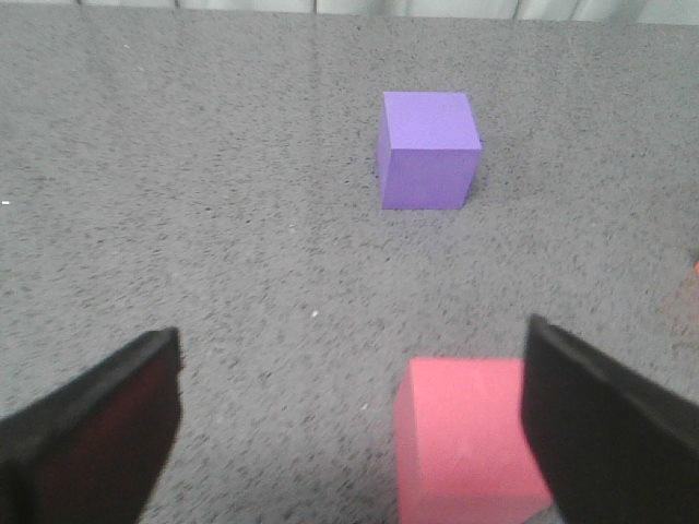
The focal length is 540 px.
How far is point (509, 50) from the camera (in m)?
0.53
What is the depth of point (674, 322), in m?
0.35
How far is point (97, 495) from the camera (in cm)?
8.5
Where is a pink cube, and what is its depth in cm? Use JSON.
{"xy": [466, 464], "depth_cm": 23.0}
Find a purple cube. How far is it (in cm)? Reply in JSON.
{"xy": [428, 147], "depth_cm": 34.8}
